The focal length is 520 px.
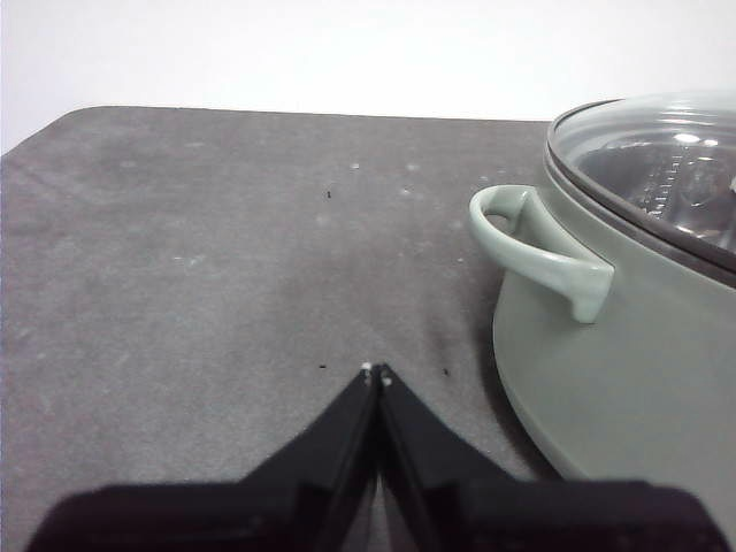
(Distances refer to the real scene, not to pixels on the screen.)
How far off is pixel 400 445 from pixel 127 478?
0.665ft

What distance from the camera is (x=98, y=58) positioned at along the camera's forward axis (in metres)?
0.68

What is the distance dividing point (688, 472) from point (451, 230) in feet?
0.99

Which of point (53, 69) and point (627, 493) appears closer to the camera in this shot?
point (627, 493)

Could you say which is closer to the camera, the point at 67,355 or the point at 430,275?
the point at 67,355

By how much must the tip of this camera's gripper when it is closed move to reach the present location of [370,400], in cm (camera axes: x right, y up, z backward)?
(-0.1, 0.1, 2.4)

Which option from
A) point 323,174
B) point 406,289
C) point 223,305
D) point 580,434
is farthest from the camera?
point 323,174

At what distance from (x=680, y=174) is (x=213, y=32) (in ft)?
1.93

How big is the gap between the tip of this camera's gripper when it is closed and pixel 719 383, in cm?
11.4

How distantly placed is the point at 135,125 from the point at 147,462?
0.53m

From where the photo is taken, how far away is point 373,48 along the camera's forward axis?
699mm

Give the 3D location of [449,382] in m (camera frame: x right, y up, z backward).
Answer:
(0.042, -0.061, -0.303)

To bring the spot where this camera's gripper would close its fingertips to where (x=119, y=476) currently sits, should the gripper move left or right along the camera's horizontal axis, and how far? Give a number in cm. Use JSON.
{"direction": "left", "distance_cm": 11.9}

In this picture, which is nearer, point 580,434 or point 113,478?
point 580,434

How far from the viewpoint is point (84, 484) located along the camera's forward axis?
23.7 centimetres

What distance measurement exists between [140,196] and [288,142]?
20.2 cm

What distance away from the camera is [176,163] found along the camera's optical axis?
0.56m

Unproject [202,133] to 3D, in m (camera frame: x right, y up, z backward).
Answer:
(-0.212, 0.175, -0.640)

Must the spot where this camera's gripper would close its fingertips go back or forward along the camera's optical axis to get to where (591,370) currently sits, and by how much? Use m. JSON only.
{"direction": "forward", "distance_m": 0.072}

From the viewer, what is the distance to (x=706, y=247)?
0.534ft

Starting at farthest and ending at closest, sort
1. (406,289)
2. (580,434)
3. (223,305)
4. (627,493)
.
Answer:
(406,289), (223,305), (580,434), (627,493)

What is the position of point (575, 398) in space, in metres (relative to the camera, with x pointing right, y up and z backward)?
(0.081, -0.050, -0.215)

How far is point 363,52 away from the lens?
27.54 inches

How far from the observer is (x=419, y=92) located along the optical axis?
2.409ft

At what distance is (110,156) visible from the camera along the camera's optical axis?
1.849 ft

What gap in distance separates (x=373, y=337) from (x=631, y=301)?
0.18 m

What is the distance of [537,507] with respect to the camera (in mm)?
54
